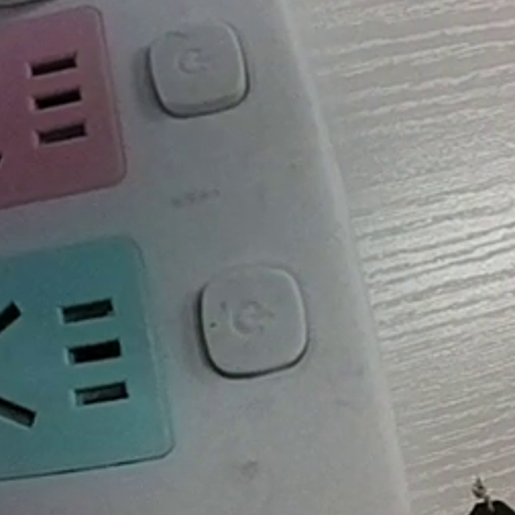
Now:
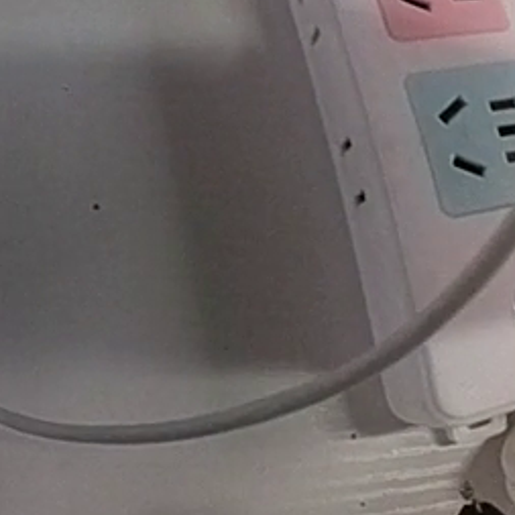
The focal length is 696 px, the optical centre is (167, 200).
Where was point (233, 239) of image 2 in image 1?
hidden
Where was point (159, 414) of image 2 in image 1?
out of view
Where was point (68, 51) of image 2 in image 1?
out of view
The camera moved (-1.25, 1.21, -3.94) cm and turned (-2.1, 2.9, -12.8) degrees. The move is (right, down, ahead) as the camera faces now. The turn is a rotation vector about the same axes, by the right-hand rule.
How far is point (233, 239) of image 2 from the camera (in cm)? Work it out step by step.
Same point in image 1: hidden, so can't triangulate
Depth by eye: about 17.0 cm
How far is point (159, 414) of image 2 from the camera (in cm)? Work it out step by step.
Same point in image 1: out of view, so can't triangulate
Depth by eye: about 16.0 cm
